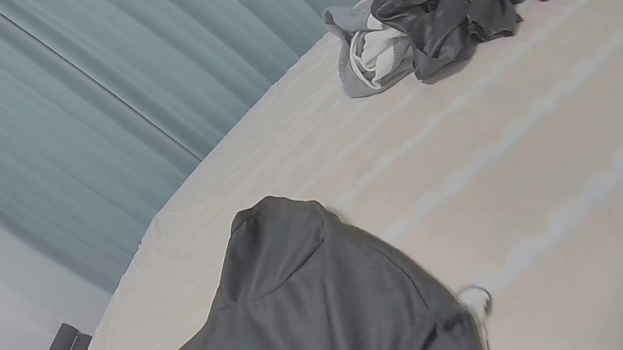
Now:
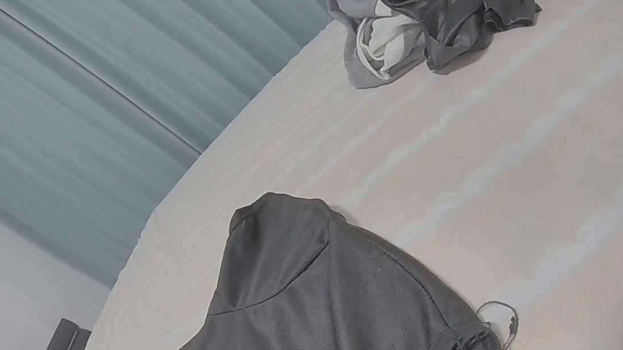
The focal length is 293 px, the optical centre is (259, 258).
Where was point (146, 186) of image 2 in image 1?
[146, 192]
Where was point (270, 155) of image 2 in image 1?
[269, 161]
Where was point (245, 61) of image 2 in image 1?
[244, 70]
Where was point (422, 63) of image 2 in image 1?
[411, 73]
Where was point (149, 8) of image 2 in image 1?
[150, 17]
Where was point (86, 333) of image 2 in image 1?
[87, 337]
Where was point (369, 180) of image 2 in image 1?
[361, 183]
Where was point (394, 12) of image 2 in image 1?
[384, 26]
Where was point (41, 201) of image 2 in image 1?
[42, 207]
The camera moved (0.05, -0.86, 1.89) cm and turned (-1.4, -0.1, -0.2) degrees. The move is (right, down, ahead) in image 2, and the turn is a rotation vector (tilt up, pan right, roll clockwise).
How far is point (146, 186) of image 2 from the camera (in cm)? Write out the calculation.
Same point in image 1: (146, 192)
Lens distortion: small
Without the rotation = (146, 192) rotated by (1.4, 0.1, 0.2) degrees = (146, 184)
Shift in y = 184 - 186 = -2 px, too small to triangulate
Depth by eye: about 179.0 cm
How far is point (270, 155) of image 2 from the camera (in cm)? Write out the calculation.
Same point in image 1: (269, 161)
Lens distortion: small
Without the rotation = (269, 161) rotated by (1.4, 0.1, 0.2) degrees = (270, 153)
Shift in y = 153 - 155 = -2 px, too small to triangulate
Depth by eye: about 49.2 cm
